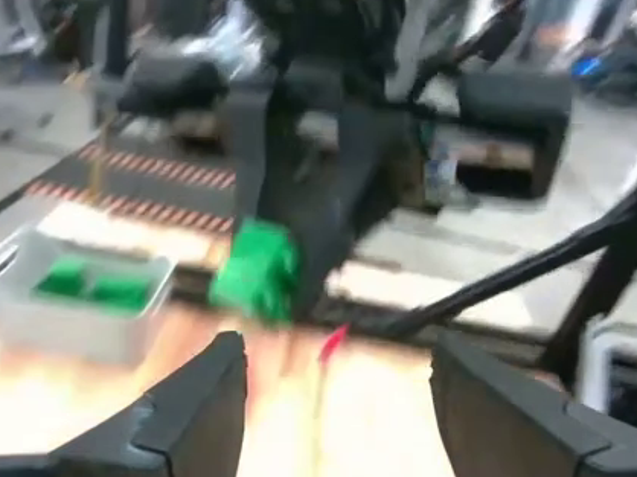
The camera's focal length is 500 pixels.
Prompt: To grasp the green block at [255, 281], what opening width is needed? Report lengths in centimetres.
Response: 2.6

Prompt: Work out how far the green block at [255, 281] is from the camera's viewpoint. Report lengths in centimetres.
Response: 17.4

